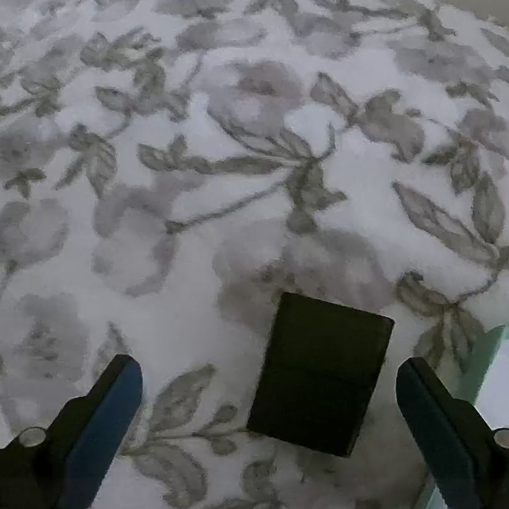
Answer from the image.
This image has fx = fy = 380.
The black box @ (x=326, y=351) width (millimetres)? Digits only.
38
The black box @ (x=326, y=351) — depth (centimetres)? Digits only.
12.3
